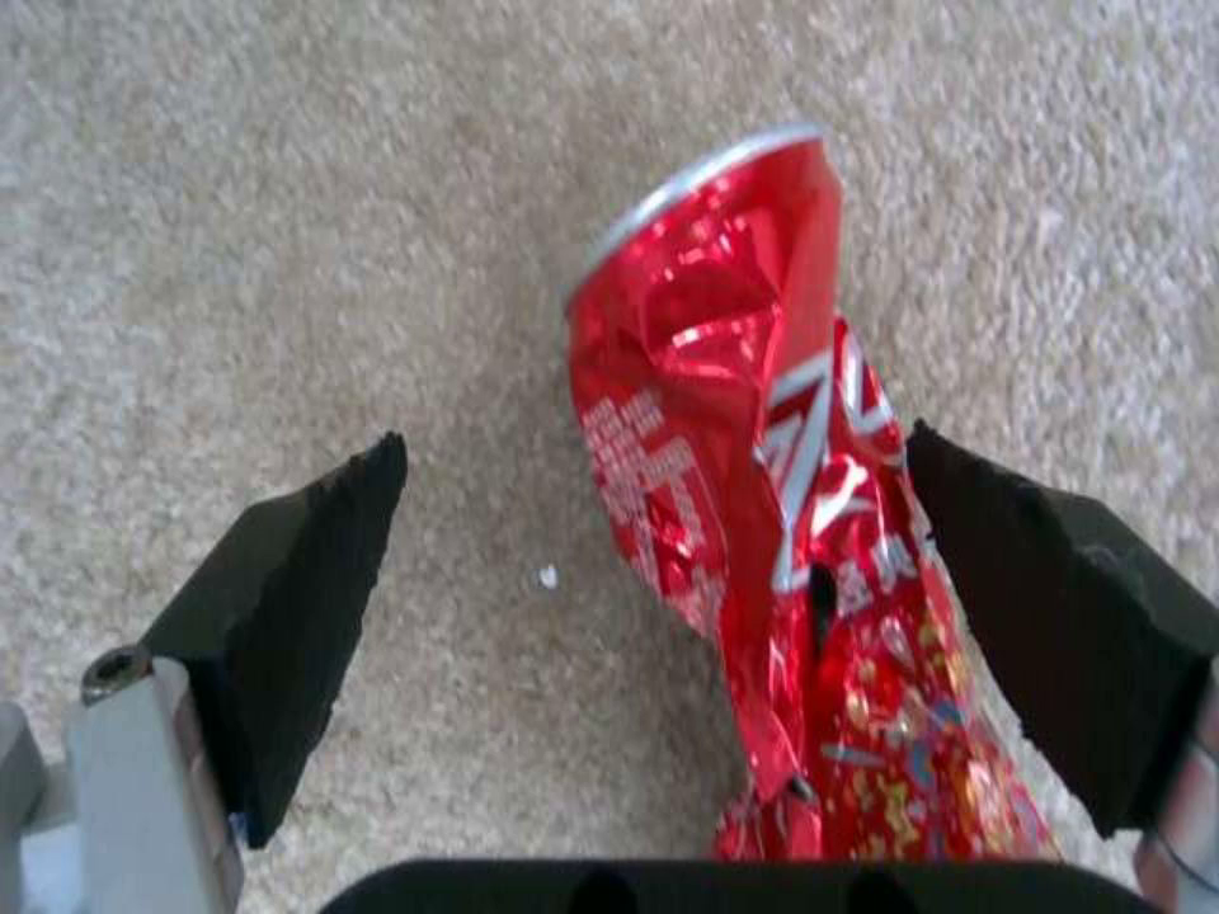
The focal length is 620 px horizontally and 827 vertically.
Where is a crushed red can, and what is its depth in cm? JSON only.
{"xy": [743, 433], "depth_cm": 9.7}
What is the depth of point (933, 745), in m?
0.109
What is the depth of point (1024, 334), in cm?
15.6
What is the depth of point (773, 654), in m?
0.095
